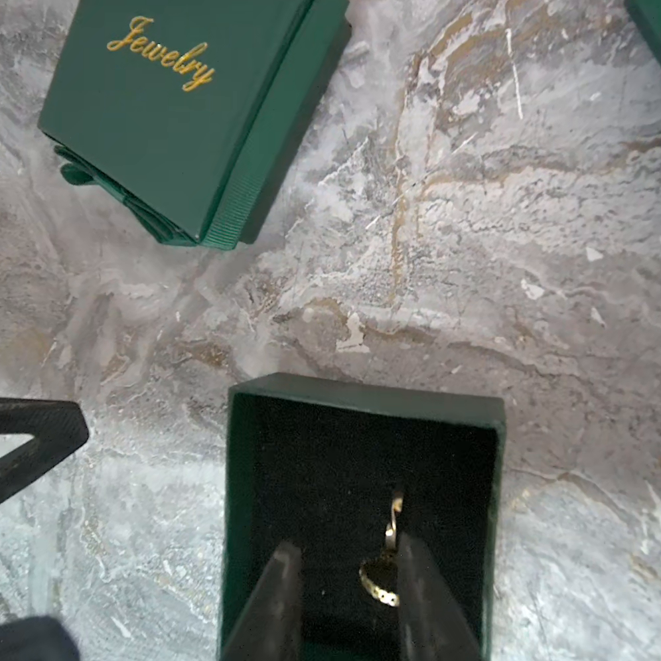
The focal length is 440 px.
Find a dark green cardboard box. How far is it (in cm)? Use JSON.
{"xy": [210, 29], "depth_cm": 13.8}
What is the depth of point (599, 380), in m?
0.134
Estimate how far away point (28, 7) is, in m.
0.214
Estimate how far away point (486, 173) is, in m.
0.145
